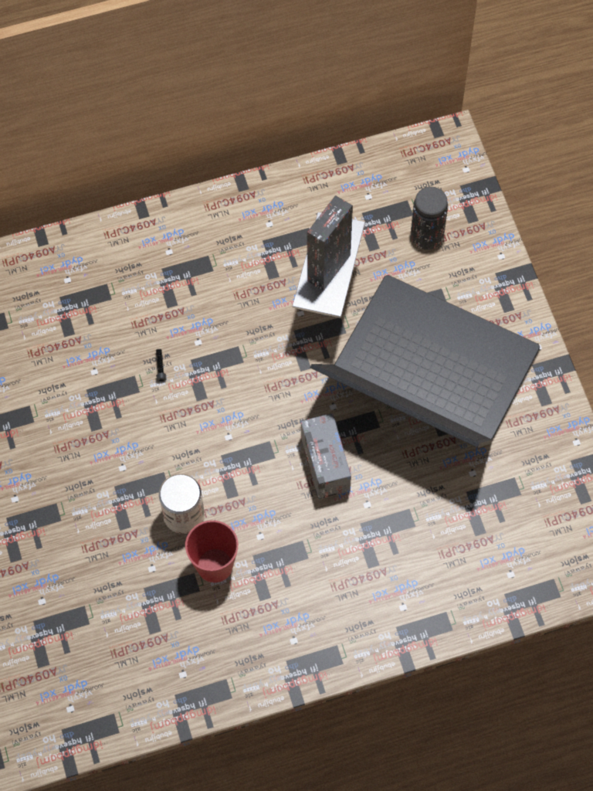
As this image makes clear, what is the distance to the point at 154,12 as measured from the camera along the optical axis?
9.865 ft

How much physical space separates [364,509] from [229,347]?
40.2 centimetres

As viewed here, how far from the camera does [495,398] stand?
3.247 meters

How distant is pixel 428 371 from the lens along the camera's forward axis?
3271 mm

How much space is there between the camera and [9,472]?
3.211 m

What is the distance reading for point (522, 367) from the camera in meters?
3.273

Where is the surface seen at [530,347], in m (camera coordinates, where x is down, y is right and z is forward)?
(-0.087, 0.430, 3.289)

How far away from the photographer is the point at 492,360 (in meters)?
3.279

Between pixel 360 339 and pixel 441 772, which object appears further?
pixel 441 772

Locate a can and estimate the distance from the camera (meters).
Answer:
(181,503), 3.068 meters

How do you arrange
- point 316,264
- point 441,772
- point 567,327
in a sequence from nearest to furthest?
point 316,264 < point 441,772 < point 567,327

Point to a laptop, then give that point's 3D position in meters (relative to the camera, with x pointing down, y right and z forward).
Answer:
[434,361], at (-0.062, 0.253, 3.279)

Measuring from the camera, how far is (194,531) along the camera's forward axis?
3054mm

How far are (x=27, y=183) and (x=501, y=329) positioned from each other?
3.046 ft

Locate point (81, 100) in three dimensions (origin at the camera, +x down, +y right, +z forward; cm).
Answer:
(-52.3, -38.2, 317.2)

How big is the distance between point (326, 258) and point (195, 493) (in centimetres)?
46.3

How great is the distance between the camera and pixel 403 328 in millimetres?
3305

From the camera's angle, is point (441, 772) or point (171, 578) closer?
point (171, 578)

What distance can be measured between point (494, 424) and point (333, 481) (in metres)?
0.325
